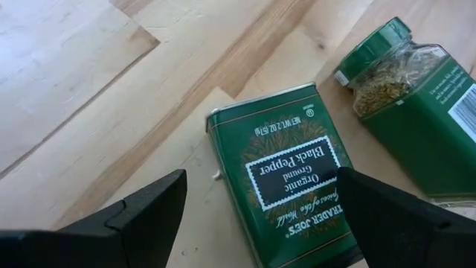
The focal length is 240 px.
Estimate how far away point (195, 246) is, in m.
0.120
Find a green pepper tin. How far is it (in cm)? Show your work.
Pixel: (277, 144)
Endpoints: (234, 203), (350, 163)
Apparent size = √((350 − 234)² + (203 − 163)²) = 123 px
Actual size ≈ 5.8 cm
Depth = focal length × actual size ÷ apparent size = 240 × 5.8 ÷ 123 = 11.3 cm
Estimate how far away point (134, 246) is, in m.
0.064
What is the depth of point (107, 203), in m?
0.119
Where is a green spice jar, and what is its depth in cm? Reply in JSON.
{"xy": [413, 88], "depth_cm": 11.9}
